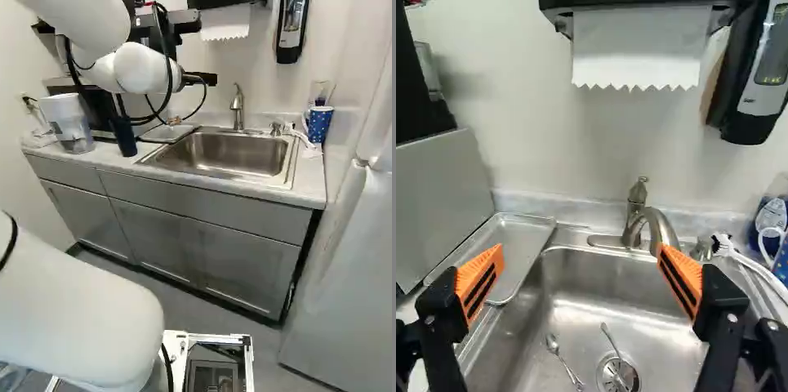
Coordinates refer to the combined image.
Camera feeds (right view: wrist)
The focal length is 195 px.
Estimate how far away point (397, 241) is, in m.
0.386
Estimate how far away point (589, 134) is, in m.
0.560
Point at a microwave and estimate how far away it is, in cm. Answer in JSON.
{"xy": [421, 212], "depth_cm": 43.0}
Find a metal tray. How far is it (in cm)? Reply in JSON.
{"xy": [523, 237], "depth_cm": 62.2}
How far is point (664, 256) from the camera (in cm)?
16.5
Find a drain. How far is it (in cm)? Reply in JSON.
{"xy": [619, 372], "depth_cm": 49.5}
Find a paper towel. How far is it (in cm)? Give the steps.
Location: (637, 48)
Edges: (573, 49), (703, 47)
Apparent size = sqrt((703 - 573)^2 + (49 - 47)^2) = 130 px
Actual size ≈ 19.4 cm
Depth = focal length * actual size / apparent size = 195 * 19.4 / 130 = 29.1 cm
